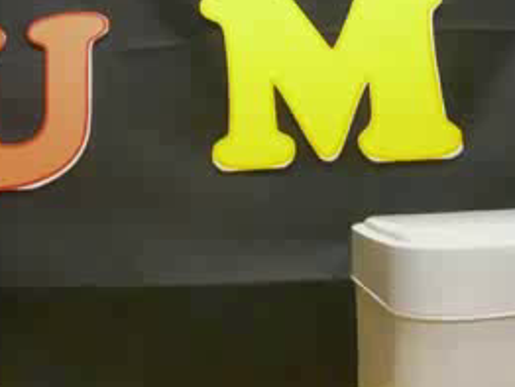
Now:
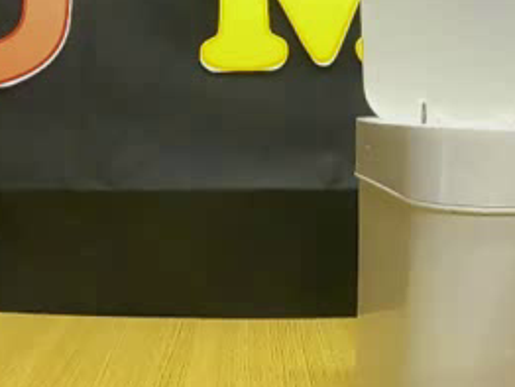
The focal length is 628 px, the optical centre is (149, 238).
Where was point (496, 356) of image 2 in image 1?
out of view
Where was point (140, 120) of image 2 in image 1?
[158, 218]
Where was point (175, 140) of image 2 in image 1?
[192, 237]
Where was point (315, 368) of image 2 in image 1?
out of view
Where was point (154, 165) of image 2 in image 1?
[173, 259]
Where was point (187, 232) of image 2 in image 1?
[206, 321]
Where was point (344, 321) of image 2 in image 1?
out of view
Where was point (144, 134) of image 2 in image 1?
[163, 229]
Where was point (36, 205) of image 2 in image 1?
[62, 297]
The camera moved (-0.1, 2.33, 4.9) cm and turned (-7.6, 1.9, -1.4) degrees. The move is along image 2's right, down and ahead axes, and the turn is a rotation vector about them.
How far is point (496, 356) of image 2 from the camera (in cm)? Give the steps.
In image 1: out of view, so can't triangulate
Depth ≈ 26.4 cm
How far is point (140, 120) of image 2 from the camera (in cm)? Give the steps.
In image 1: (158, 218)
Lens distortion: too large to triangulate
Depth ≈ 75.2 cm
